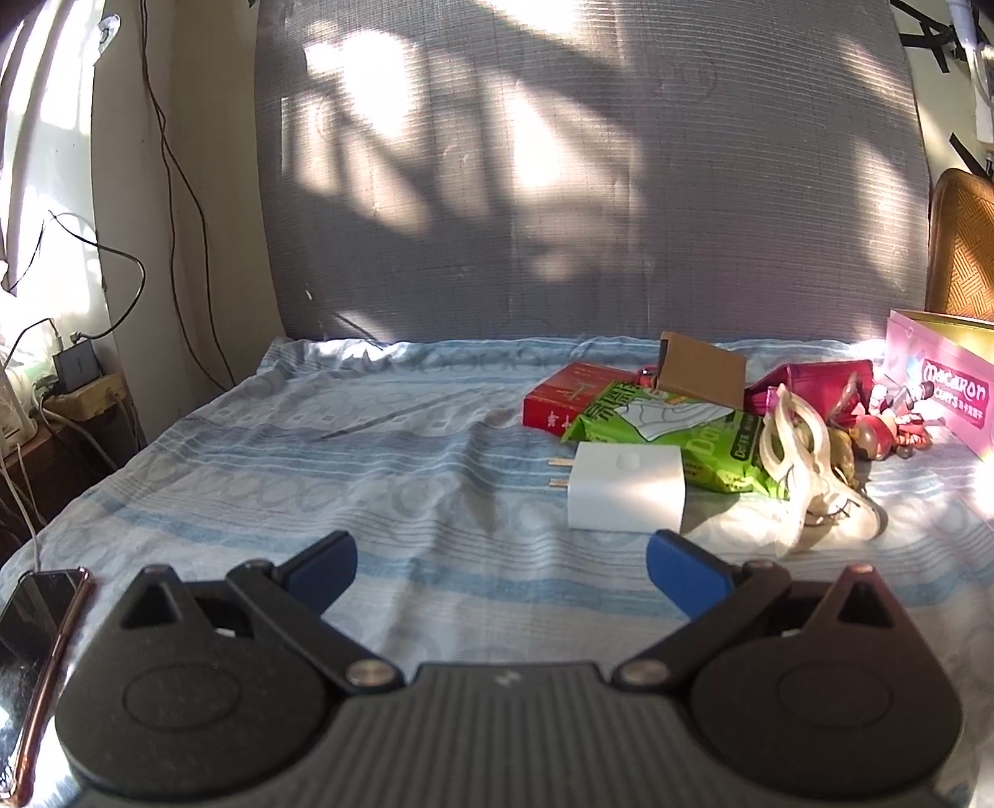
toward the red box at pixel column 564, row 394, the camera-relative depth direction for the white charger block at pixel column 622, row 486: farther
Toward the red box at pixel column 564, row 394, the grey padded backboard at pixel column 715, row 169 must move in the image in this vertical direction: down.
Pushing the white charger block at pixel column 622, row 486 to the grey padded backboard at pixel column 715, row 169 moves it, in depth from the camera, farther
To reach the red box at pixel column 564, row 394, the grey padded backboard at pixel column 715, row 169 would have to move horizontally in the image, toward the left.
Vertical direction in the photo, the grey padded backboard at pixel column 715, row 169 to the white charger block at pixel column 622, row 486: down.
